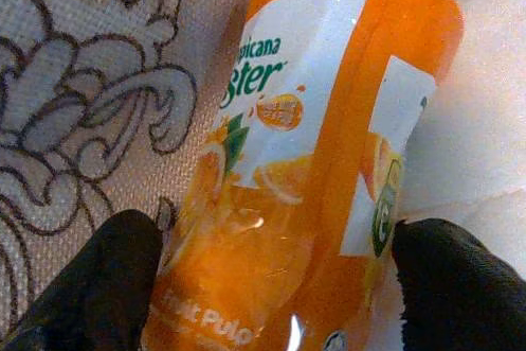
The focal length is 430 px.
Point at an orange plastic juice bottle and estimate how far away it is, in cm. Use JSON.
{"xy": [305, 200], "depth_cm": 8.8}
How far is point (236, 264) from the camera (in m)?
0.088
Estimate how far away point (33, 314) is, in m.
0.065
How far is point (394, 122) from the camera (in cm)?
9.2
